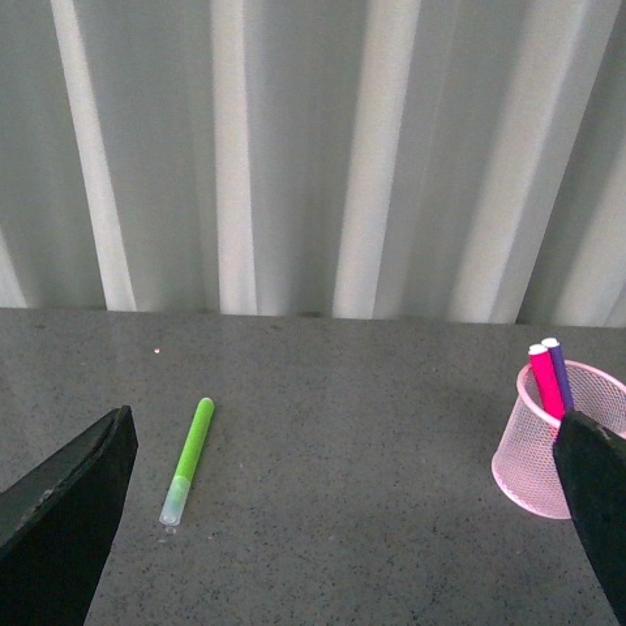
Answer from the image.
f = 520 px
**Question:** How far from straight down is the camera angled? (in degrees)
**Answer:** About 59°

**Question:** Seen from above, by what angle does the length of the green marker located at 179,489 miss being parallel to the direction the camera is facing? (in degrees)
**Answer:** About 2°

